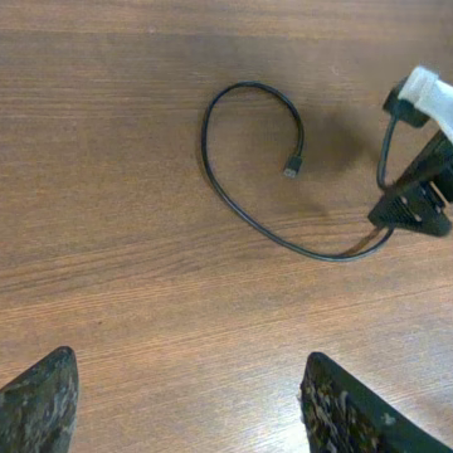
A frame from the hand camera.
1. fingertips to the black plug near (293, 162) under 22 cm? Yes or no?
No
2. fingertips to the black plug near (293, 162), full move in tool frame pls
10.8 cm to the right / 6.7 cm down / 37.9 cm forward
